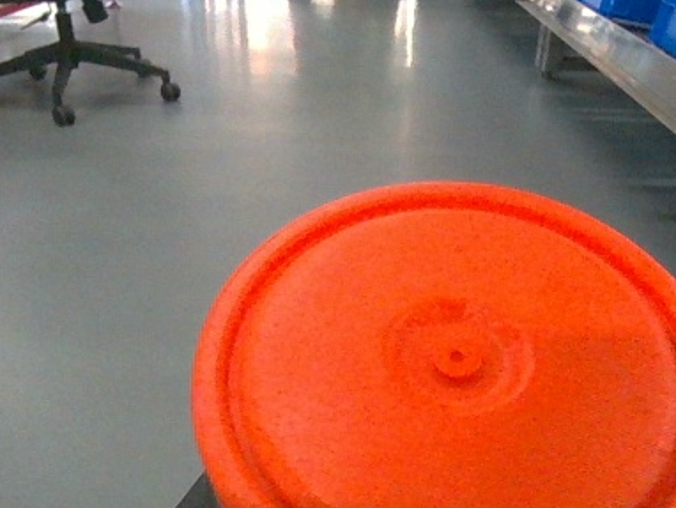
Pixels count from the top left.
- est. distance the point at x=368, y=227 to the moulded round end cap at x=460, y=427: 0.02 m
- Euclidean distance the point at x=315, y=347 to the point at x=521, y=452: 0.02 m
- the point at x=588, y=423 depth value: 0.06 m
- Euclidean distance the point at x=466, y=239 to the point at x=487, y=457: 0.02 m
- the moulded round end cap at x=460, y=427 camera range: 0.06 m
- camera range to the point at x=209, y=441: 0.06 m
